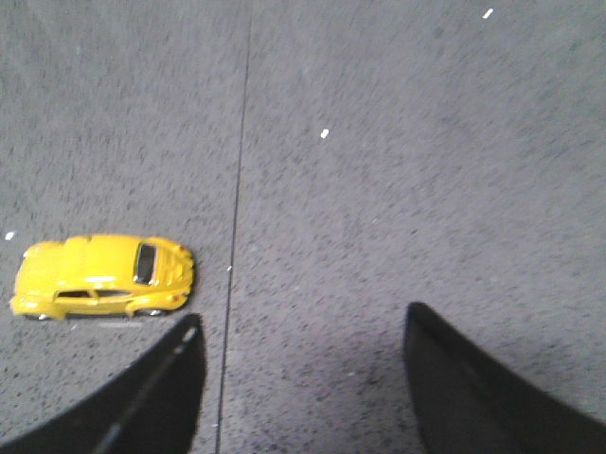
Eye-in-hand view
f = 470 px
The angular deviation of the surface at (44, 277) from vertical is 68°.
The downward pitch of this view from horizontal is 60°.
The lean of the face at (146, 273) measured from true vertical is 56°.
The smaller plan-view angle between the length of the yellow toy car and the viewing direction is 88°.
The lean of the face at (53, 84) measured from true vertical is 90°.
